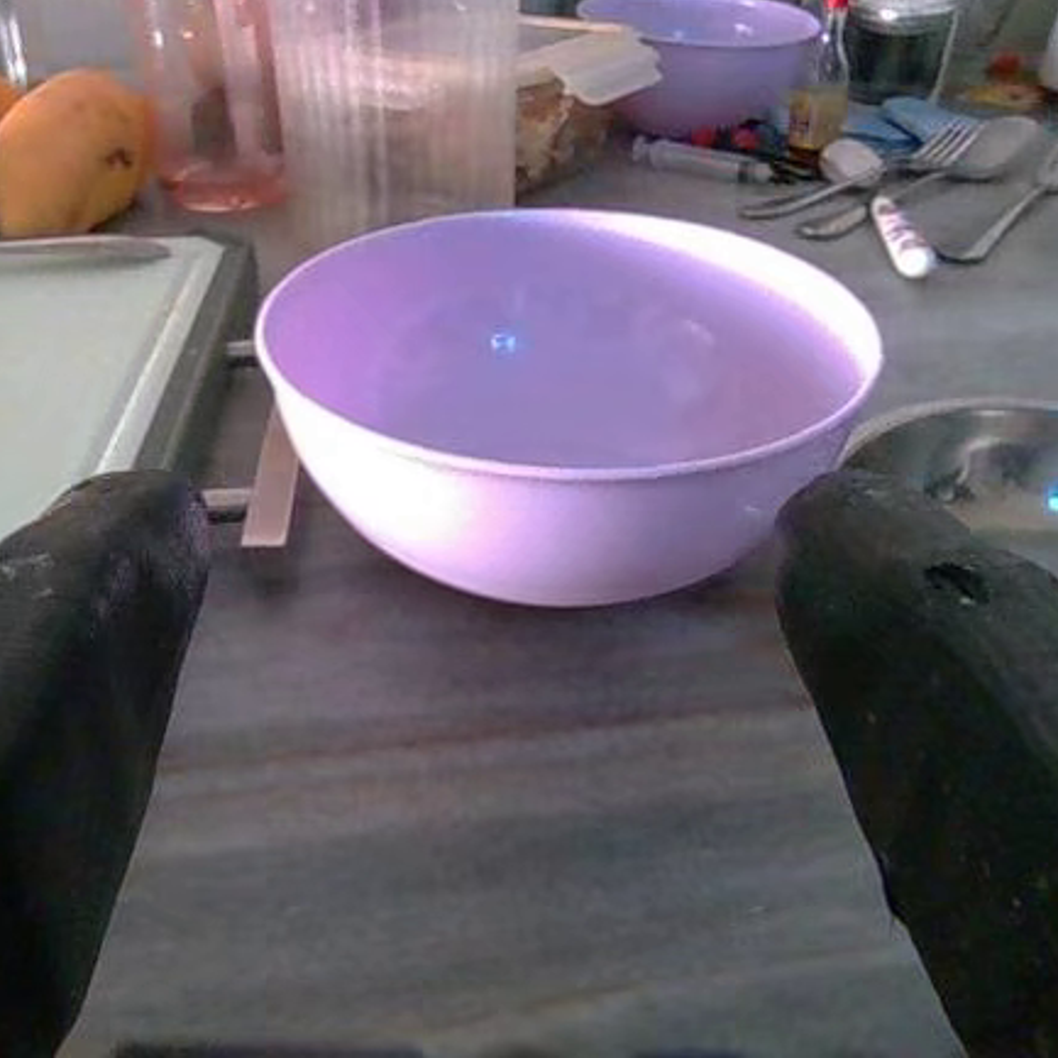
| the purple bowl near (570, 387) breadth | 4.5 inches |
